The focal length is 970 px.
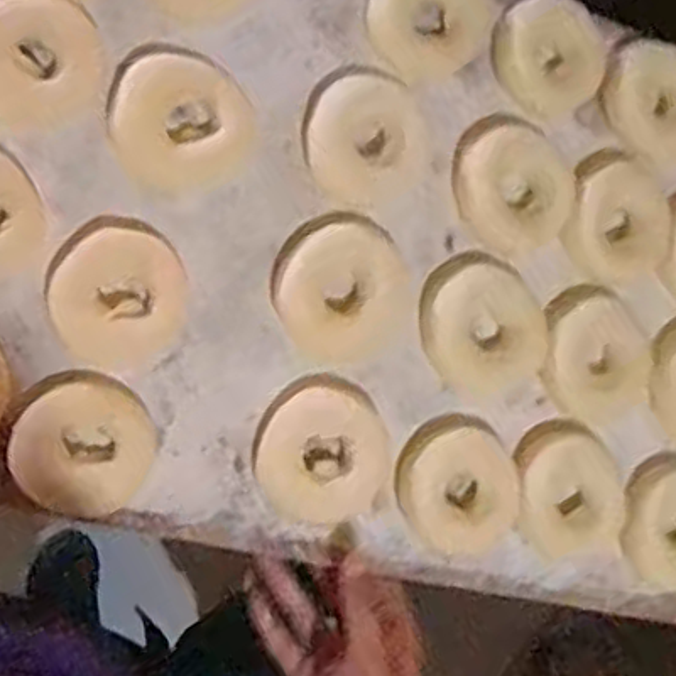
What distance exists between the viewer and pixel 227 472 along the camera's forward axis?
60.6 cm

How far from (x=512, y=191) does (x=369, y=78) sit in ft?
0.416

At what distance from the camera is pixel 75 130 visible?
582 mm

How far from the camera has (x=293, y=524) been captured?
613 mm

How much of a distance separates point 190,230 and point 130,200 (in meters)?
0.041

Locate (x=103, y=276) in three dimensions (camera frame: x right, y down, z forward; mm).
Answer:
(-142, -37, 578)

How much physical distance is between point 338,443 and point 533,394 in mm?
149

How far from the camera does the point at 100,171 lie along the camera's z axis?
1.931 ft

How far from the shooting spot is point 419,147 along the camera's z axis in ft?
2.120

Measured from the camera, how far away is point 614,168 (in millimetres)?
707

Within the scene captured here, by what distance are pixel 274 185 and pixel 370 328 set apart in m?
0.112

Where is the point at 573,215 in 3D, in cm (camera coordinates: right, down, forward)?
(16.5, -8.6, 68.2)

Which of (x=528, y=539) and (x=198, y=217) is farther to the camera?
(x=528, y=539)

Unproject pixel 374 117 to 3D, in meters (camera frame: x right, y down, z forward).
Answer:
(0.024, -0.145, 0.632)

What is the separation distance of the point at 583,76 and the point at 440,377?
240 mm

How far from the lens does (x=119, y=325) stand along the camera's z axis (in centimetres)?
58.2

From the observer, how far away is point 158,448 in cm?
59.3

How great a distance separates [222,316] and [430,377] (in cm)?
14.6

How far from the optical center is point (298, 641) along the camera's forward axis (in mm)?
626

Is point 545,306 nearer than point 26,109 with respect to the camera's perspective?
No
